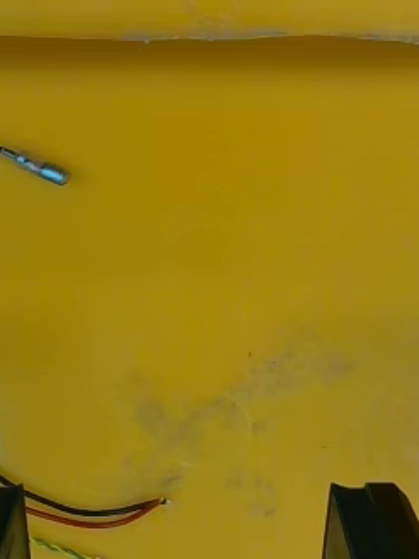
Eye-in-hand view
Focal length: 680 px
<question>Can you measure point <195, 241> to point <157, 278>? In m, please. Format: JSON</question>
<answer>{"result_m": 0.018}</answer>
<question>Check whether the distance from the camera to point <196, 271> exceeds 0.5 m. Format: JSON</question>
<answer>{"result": false}</answer>
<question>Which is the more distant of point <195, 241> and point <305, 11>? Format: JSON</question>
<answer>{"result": "point <195, 241>"}</answer>
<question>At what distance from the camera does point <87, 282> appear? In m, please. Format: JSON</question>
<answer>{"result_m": 0.222}</answer>
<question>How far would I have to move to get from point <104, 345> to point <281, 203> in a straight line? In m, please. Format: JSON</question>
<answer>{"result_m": 0.076}</answer>
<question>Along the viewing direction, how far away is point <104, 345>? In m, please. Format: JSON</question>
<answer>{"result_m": 0.232}</answer>
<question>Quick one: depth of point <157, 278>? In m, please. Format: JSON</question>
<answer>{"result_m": 0.222}</answer>
